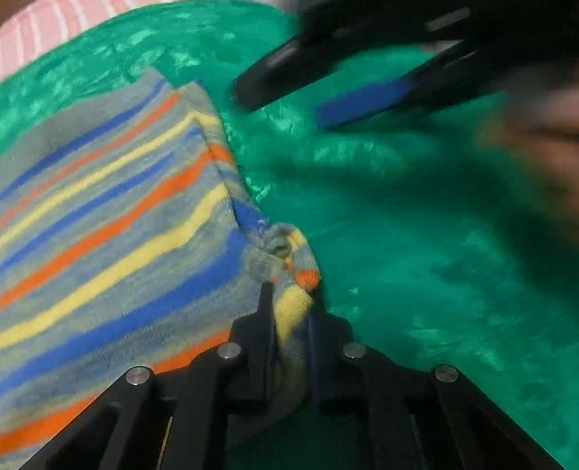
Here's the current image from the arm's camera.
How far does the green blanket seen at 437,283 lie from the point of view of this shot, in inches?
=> 4.9 inches
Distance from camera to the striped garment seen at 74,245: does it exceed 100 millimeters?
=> yes
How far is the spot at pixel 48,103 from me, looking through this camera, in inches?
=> 11.6 inches
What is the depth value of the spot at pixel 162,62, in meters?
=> 0.298 meters
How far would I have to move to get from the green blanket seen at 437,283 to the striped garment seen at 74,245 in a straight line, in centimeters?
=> 20.0 centimeters
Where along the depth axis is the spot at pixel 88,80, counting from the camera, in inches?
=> 12.3 inches
